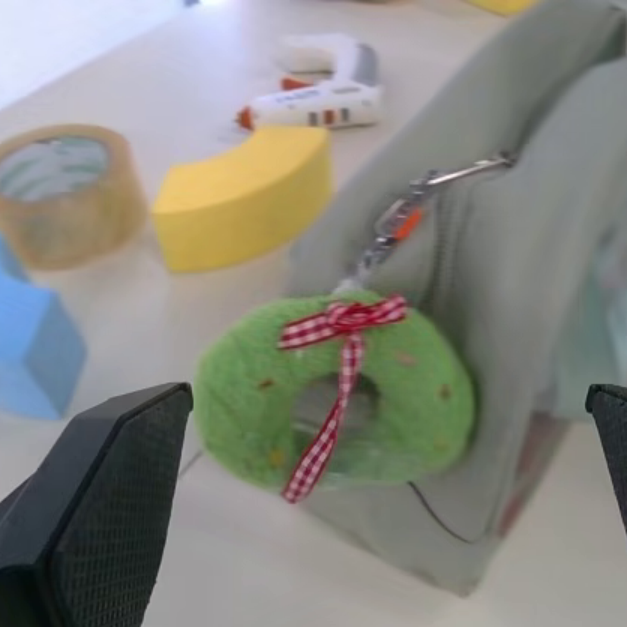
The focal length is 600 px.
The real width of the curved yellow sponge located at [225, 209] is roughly 7 cm.
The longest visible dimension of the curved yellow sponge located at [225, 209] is 12 cm.
